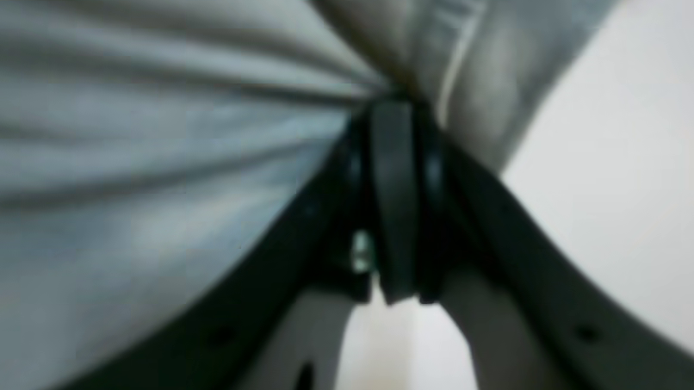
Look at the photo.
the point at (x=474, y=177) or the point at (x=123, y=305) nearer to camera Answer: The point at (x=474, y=177)
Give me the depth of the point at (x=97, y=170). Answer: 10.3 centimetres
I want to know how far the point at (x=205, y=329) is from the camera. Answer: 6.2 centimetres
